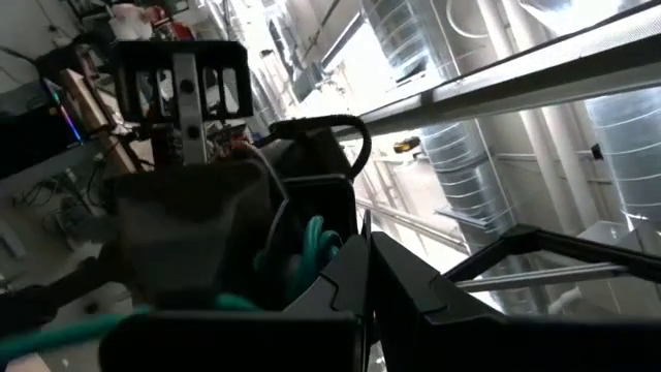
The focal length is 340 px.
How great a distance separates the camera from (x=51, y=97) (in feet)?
6.661

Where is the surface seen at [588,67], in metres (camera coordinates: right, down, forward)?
(0.756, -0.358, 0.978)

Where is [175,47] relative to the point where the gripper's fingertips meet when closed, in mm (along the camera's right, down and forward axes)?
(-82, -84, 42)

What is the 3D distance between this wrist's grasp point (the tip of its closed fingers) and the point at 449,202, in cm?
304.9

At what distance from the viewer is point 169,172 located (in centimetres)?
12.7

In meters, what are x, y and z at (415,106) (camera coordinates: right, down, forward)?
(0.513, -0.505, 2.064)

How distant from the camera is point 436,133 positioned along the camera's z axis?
8.824ft

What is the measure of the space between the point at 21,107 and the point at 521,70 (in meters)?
2.713

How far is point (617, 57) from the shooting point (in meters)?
0.897

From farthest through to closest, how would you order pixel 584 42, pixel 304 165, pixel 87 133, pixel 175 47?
pixel 87 133
pixel 584 42
pixel 304 165
pixel 175 47

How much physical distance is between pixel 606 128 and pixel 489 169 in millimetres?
1440

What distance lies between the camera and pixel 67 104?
192.1cm

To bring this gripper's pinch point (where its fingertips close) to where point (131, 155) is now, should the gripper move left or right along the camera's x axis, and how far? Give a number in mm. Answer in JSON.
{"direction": "left", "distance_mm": 1191}

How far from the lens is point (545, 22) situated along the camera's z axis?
133.4cm

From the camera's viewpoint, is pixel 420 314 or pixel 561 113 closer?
pixel 420 314

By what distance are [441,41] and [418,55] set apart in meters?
0.185

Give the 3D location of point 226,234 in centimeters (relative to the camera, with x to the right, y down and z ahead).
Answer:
(-3.8, 1.6, 12.2)

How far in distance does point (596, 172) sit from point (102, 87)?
3080 millimetres

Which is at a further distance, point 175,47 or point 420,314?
point 175,47

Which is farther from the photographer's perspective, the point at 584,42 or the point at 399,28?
the point at 399,28

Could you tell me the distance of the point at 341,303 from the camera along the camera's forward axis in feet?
0.202

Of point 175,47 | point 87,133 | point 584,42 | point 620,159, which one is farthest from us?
point 87,133

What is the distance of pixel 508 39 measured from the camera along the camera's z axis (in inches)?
80.01

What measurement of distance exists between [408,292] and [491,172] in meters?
2.964

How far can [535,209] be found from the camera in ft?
8.572

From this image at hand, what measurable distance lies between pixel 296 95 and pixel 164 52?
5.328 meters

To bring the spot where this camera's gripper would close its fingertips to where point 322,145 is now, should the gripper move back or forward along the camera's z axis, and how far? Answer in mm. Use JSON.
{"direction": "forward", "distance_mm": 125}
